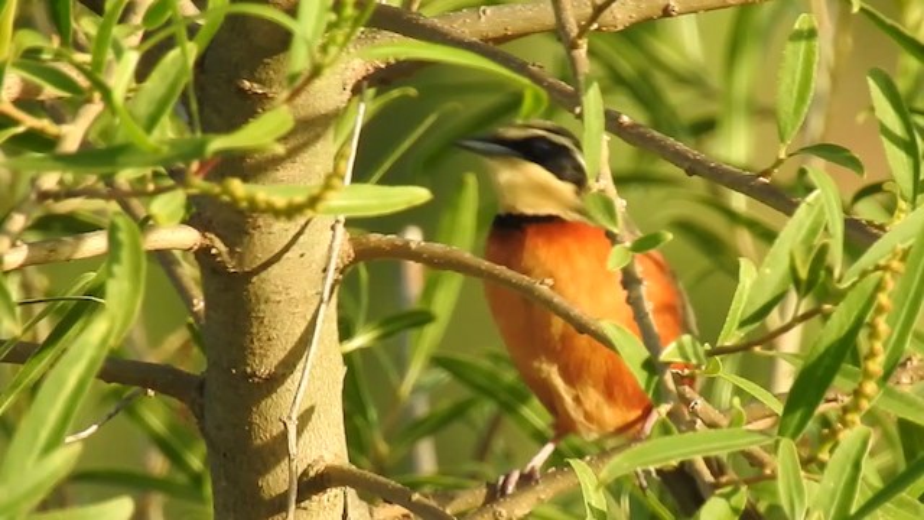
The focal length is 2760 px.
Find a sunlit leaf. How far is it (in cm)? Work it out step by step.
Position in the image: (680, 449)
Opposite edges: (598, 474), (770, 436)
Size in the image = √((770 − 598)² + (474 − 436)²) = 176 px
True size ≈ 4.5 cm
Depth = focal length × true size / size in the image = 2760 × 4.5 / 176 = 70.6 cm
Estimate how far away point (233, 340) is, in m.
0.80
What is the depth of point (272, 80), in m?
0.78
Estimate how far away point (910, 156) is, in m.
0.75
